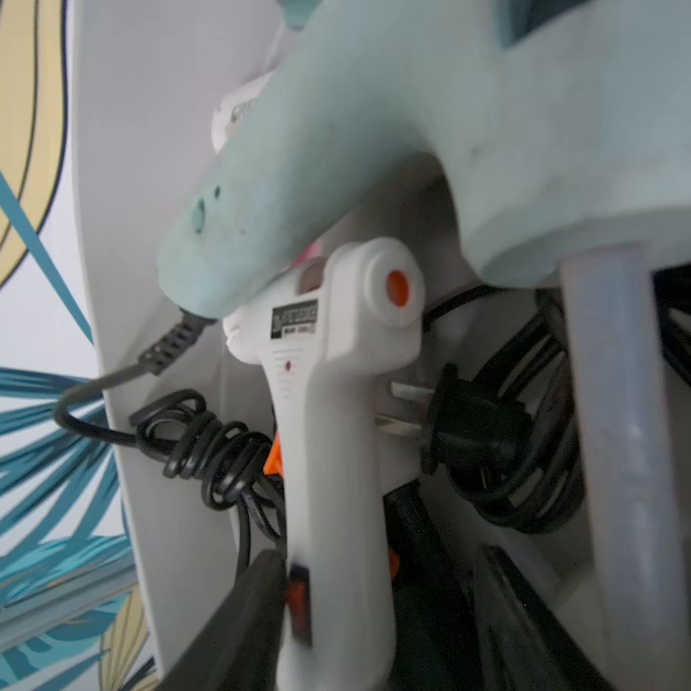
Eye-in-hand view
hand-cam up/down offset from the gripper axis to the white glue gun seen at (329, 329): up: 0.050 m
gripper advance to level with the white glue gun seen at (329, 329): 0.020 m
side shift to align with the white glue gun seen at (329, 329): left: 0.012 m
